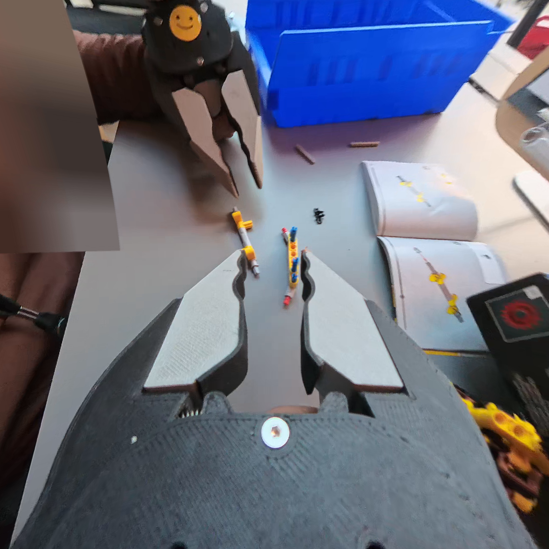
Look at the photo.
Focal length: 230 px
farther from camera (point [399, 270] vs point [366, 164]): Point [366, 164].
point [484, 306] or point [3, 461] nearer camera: Point [484, 306].
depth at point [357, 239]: 24.1 cm.
